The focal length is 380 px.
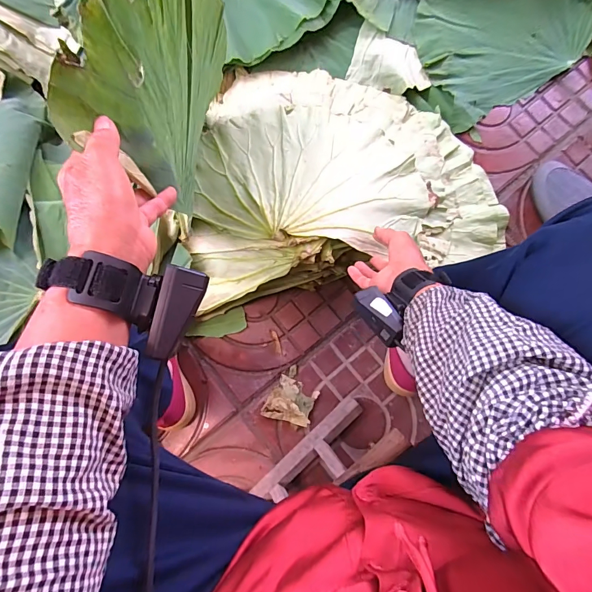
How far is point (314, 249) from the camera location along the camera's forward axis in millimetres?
582

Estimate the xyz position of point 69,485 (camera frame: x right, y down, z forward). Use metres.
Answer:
(-0.124, 0.104, 0.210)

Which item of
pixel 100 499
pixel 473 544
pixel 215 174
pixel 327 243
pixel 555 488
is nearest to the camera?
pixel 555 488

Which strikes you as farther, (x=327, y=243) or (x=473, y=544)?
(x=327, y=243)

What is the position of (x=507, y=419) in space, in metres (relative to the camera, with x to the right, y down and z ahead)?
(0.138, 0.081, 0.251)

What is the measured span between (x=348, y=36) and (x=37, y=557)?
89.1 centimetres

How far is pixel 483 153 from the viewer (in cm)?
76.7

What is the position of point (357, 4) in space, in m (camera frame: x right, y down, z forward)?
(0.117, -0.554, 0.729)

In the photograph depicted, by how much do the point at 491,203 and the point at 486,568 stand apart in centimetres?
68.2

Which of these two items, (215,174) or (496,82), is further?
(496,82)

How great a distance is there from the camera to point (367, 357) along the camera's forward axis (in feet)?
2.333

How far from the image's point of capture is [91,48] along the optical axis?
29.2 centimetres

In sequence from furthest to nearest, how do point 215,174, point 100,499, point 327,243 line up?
1. point 215,174
2. point 327,243
3. point 100,499

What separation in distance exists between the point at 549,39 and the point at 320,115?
50.1 centimetres

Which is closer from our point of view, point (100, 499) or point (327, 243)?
point (100, 499)

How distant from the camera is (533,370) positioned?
269mm

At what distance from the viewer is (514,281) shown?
366 millimetres

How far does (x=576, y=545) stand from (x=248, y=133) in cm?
71.6

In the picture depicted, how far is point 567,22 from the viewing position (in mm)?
762

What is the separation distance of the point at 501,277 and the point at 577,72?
69.8 cm

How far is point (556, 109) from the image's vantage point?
2.547 ft

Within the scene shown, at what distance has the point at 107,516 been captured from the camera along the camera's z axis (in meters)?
0.232

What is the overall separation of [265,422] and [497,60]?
84.1cm
